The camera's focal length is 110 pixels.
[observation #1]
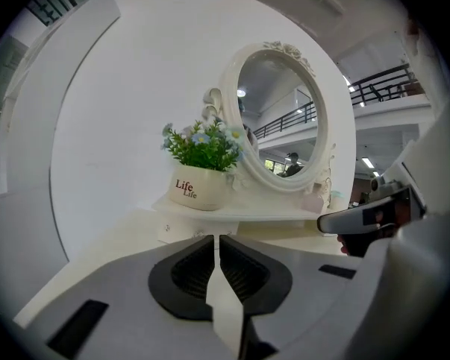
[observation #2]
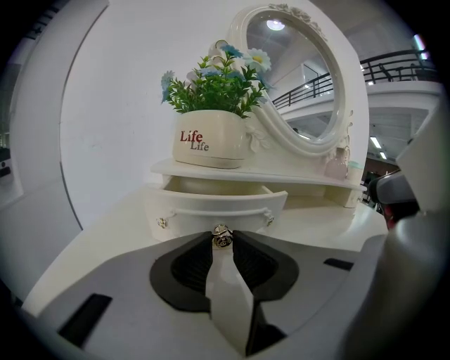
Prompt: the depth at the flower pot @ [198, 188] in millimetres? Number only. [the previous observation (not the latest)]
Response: 193

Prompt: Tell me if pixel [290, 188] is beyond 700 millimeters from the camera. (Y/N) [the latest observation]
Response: N

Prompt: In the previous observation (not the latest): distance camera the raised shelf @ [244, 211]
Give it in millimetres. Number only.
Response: 240

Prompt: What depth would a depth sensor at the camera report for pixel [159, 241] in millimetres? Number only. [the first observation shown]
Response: 198

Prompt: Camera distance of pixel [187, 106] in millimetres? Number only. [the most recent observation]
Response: 137

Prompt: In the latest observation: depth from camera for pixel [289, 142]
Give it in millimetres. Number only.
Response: 256

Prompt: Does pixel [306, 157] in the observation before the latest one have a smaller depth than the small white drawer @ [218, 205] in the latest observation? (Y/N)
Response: N

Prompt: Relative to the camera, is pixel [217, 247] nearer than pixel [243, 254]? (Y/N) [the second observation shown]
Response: N

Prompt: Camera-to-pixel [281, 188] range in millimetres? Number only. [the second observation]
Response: 283

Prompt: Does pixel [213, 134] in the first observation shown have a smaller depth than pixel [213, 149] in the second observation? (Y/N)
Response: N

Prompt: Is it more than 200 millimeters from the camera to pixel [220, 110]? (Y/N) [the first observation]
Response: Y

